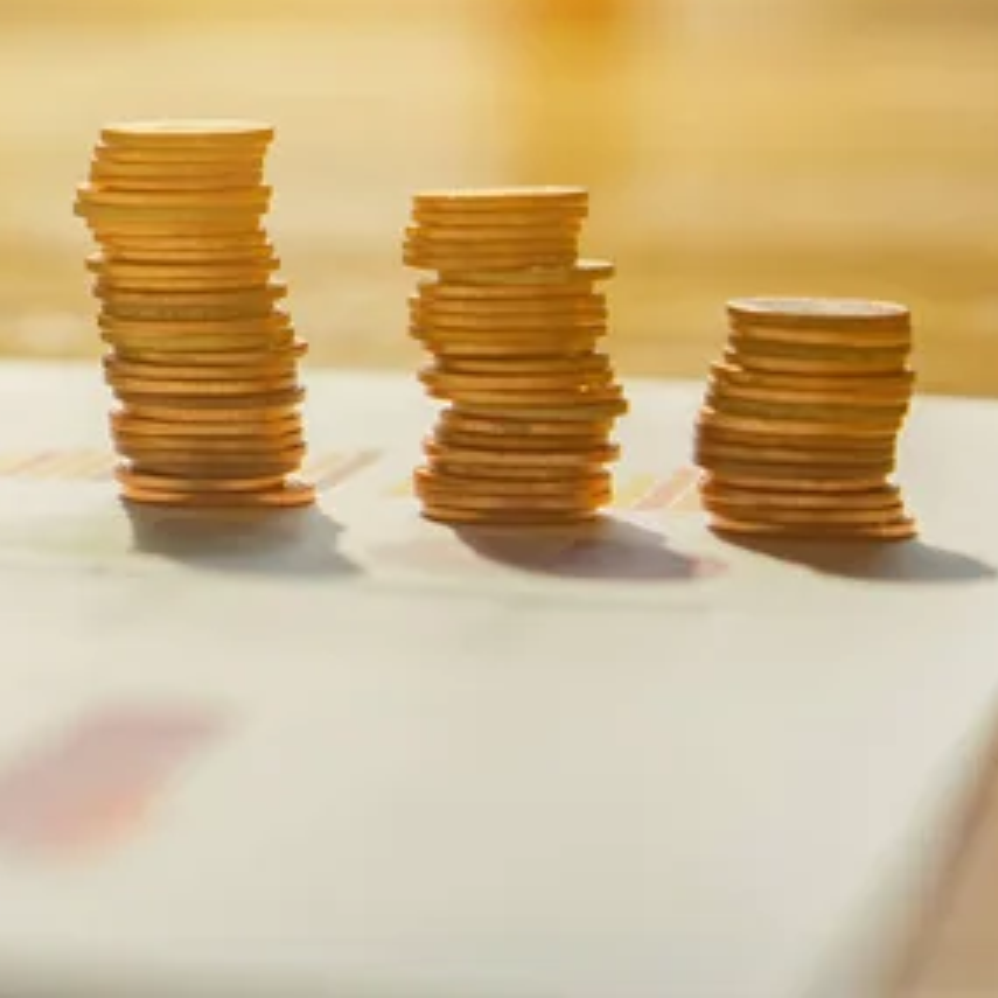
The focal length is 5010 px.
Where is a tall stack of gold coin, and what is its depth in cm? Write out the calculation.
Pixel: (194, 316)
Endpoints: (166, 120), (222, 506)
Span in the image = sqrt((222 - 166)^2 + (506 - 120)^2) = 390 px
Actual span ≈ 3.1 cm
Distance from the camera = focal length * actual span / span in the image = 5010 * 3.1 / 390 = 39.8 cm
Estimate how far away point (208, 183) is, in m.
0.404
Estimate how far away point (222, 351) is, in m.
0.404
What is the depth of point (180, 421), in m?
0.405
